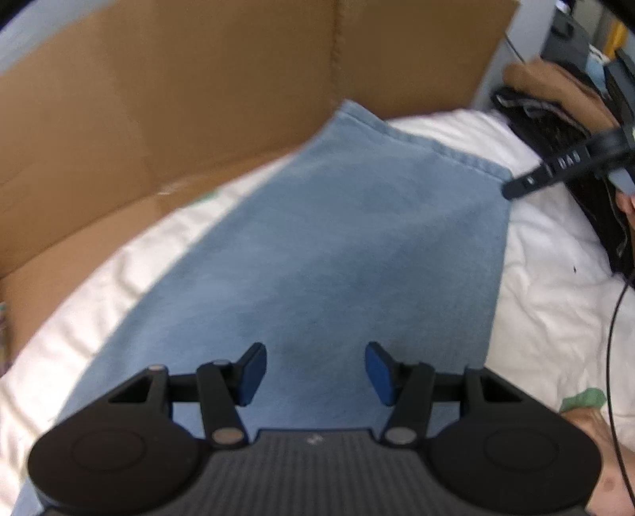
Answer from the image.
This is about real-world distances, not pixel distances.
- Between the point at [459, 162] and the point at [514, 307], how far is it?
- My estimate is 16.8 centimeters.
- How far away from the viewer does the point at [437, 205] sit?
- Its depth is about 22.4 centimeters.
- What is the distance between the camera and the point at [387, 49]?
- Approximately 22.2 centimeters.
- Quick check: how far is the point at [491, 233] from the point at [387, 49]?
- It's about 20.8 centimeters.
